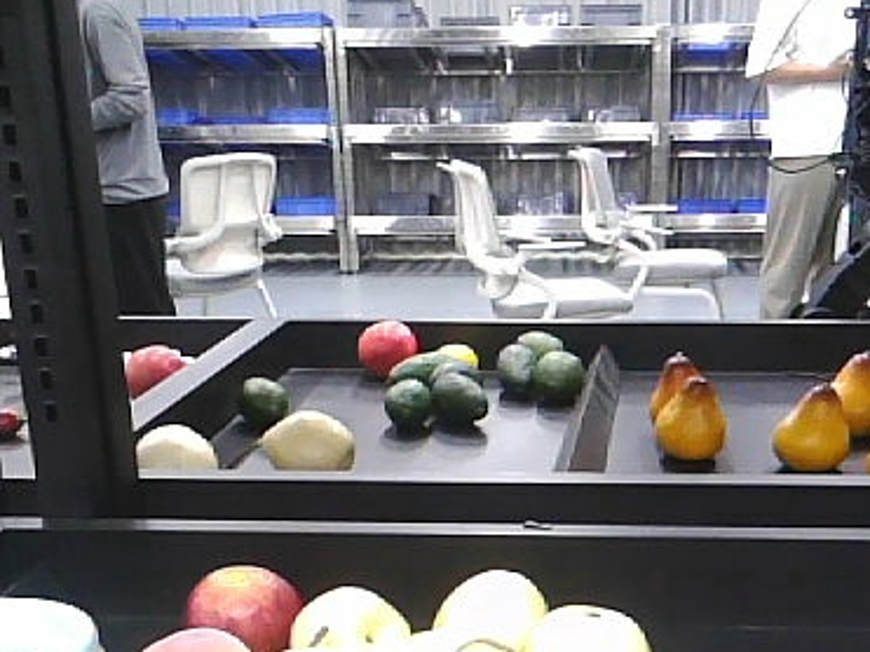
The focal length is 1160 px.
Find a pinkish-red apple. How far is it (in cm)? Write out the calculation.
Position in the image: (388, 343)
Edges: (361, 363), (406, 329)
Size in pixels = sqrt((406 - 361)^2 + (363 - 329)^2) = 56 px
Physical size: about 7.6 cm
Distance = focal length * physical size / size in pixels = 1160 * 7.6 / 56 = 157.4 cm
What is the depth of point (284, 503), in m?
0.96
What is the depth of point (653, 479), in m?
0.94
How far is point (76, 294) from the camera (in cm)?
86.1
